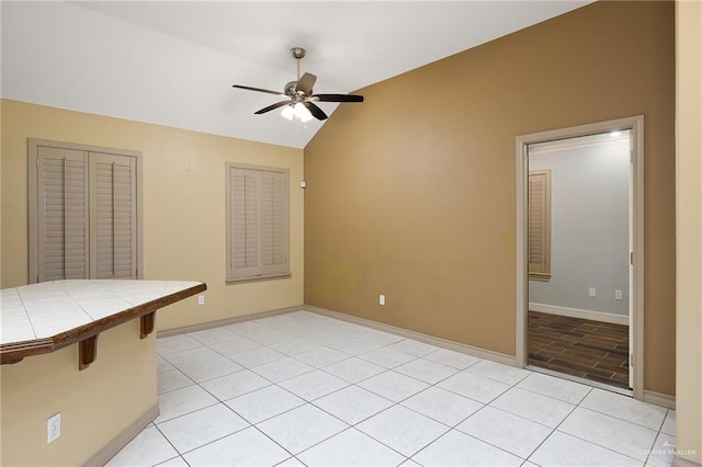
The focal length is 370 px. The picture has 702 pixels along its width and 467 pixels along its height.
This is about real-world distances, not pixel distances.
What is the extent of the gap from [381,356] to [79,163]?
12.6 feet

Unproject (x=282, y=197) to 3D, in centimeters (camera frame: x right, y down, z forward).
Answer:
(-106, -55, 577)

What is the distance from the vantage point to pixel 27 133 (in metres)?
3.71

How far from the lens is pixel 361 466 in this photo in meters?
2.11

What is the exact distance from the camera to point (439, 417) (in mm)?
2668

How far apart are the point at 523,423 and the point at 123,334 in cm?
273

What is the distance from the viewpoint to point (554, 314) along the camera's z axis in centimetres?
578

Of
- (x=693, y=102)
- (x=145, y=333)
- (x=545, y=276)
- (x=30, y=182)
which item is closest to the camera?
(x=693, y=102)

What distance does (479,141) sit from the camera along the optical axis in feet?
12.7

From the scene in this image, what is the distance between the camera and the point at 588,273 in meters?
5.45

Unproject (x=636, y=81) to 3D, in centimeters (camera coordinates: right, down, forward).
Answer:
(223, -119, 291)

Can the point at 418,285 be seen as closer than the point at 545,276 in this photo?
Yes

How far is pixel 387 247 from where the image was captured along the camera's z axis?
4.79m

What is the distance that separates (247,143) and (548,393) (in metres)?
4.70

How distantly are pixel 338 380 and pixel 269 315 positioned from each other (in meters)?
2.61

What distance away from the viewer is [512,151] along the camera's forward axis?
362cm

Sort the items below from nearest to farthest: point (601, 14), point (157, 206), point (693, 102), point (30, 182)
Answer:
point (693, 102) < point (601, 14) < point (30, 182) < point (157, 206)

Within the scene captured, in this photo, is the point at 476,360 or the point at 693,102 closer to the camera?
the point at 693,102

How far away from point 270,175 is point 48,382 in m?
4.15

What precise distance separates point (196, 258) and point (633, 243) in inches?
186

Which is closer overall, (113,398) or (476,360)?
(113,398)

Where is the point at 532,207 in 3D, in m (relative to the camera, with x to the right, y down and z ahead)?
(2.91, -0.41, 5.96)

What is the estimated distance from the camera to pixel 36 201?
12.3ft
